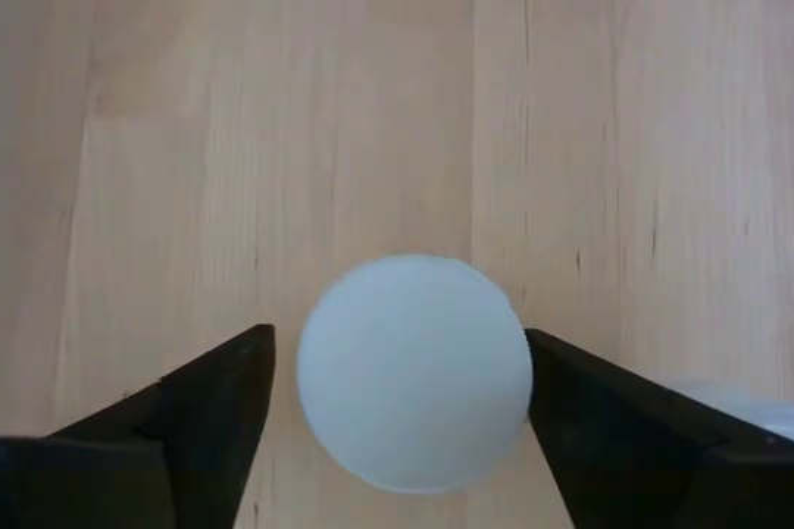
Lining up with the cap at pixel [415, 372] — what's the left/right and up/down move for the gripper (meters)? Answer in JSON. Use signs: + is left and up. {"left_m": -0.004, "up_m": -0.004}
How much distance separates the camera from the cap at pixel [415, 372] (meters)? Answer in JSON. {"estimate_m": 0.109}
